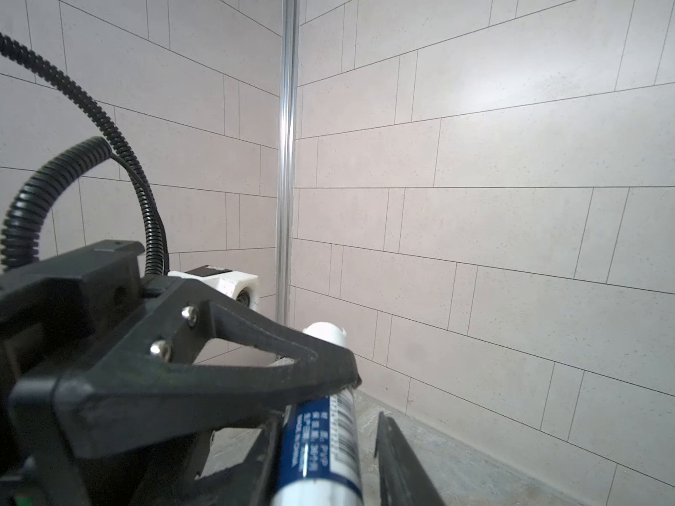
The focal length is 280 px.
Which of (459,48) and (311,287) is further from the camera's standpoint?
(311,287)

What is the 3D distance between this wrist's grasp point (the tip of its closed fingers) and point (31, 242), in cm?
13.1

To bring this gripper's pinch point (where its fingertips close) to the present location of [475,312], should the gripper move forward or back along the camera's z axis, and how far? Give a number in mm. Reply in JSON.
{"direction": "forward", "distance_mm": 460}

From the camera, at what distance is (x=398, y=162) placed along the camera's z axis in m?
0.63

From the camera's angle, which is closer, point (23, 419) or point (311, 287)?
point (23, 419)

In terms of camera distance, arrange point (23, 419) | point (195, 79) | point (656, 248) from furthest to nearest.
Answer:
point (195, 79) > point (656, 248) > point (23, 419)

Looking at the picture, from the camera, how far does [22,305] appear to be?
67 millimetres

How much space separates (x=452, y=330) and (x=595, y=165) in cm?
33.7

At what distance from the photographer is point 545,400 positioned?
487 millimetres

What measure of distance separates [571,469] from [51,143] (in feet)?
3.24

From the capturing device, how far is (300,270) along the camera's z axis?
0.82 m

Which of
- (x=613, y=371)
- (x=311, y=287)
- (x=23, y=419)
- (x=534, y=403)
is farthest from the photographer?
(x=311, y=287)

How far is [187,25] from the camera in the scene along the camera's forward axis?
59.7 cm

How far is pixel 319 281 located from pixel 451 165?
0.41m

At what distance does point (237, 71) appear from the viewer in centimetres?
68.7

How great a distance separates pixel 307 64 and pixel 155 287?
802 millimetres

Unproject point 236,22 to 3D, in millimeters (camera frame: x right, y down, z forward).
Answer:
(-232, -486, 675)

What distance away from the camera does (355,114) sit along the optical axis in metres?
0.69

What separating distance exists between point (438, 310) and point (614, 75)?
42.2cm

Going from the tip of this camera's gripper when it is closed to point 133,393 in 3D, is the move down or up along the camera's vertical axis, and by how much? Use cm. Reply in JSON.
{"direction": "up", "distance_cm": 2.5}

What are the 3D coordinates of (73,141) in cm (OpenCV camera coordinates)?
(-43.8, -17.3, 47.0)

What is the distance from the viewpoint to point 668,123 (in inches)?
15.82

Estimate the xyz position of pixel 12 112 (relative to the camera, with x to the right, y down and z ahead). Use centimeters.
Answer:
(-47.5, -19.3, 41.6)

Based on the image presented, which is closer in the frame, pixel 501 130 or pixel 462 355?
pixel 501 130

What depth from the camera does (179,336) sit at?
9.2 centimetres

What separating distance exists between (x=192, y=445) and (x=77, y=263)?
0.07m

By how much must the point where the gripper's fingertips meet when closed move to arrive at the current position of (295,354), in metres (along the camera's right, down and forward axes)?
(-0.012, -0.021, 0.014)
